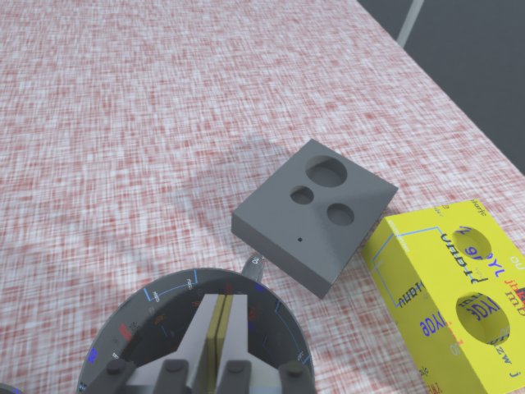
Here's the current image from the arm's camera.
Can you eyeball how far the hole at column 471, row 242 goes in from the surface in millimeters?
12 mm
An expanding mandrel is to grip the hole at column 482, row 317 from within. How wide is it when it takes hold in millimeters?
38 mm
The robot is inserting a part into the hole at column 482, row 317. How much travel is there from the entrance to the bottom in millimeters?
29 mm
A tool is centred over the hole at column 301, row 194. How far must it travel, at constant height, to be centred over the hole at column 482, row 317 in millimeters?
172 mm
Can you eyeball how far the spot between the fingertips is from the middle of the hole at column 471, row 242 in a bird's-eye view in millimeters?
221 mm
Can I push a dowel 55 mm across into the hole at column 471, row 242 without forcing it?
nope
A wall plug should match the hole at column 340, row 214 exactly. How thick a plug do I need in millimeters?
27 mm
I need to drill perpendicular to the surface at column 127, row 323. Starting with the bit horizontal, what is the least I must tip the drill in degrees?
0°
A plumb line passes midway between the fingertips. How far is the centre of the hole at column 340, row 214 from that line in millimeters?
173 mm
